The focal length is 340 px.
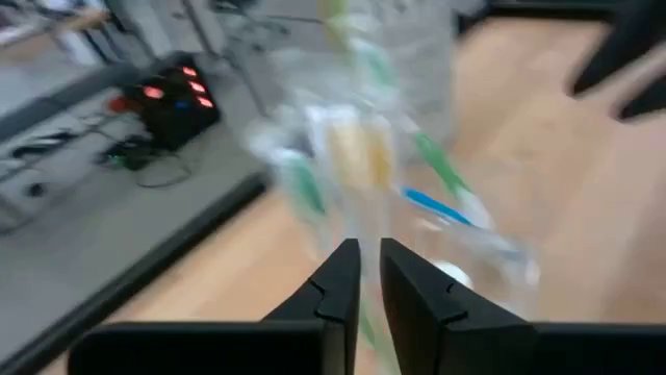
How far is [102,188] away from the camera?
7.022 ft

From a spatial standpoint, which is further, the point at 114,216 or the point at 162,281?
the point at 114,216

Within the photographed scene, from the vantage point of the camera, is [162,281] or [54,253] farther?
[54,253]

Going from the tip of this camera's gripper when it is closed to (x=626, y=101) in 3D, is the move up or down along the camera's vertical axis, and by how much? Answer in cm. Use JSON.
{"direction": "up", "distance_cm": 5.7}

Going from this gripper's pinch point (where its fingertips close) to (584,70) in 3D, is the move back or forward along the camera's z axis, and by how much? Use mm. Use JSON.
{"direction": "forward", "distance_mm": 48}

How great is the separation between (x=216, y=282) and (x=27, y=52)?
2288 millimetres

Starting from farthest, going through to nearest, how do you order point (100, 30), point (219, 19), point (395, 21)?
1. point (219, 19)
2. point (100, 30)
3. point (395, 21)

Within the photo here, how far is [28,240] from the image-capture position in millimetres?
1917

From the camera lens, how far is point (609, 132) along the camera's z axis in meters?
0.33

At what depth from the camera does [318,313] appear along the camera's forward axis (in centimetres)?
6.1

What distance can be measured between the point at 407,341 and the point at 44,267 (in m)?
2.26

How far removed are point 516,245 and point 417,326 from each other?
22.9cm

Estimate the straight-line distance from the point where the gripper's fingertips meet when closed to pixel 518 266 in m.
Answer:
0.19

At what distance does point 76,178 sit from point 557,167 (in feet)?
9.29

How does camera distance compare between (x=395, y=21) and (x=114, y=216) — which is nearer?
(x=395, y=21)

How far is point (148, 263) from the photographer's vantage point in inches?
12.79

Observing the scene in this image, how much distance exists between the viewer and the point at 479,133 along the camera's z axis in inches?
14.53

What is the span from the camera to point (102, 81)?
2058 millimetres

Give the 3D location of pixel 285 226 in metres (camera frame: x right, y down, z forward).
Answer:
(-0.050, 0.035, 0.336)

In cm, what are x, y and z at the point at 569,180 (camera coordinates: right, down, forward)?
(20.7, -0.9, 29.5)

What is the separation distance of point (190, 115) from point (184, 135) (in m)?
0.15

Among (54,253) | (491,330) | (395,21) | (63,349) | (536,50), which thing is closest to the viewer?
(491,330)

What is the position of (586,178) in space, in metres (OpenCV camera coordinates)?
(0.220, -0.011, 0.293)

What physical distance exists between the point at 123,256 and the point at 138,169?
769mm

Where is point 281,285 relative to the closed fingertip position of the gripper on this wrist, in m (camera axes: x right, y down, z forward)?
(-0.056, 0.062, 0.177)

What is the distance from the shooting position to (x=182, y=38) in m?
3.02

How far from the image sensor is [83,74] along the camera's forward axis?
7.176ft
